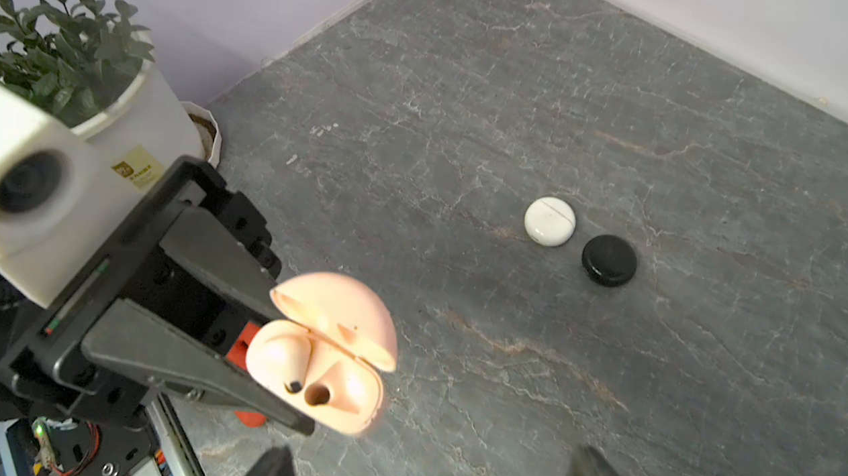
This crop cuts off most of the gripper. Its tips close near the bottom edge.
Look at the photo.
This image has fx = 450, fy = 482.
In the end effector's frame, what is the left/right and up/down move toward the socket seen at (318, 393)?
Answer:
Left 0.035 meters; down 0.029 meters
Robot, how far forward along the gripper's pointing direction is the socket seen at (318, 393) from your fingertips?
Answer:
0.047 meters
